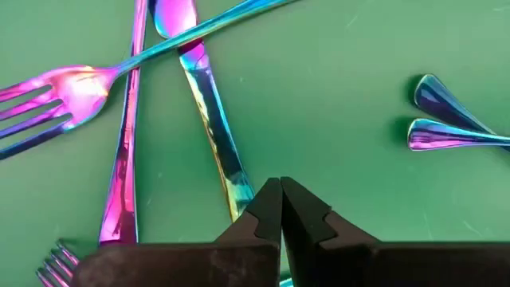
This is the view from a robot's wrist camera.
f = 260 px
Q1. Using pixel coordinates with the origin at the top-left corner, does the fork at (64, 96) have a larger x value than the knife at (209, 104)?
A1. no

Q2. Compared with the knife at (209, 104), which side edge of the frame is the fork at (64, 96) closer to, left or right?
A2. left

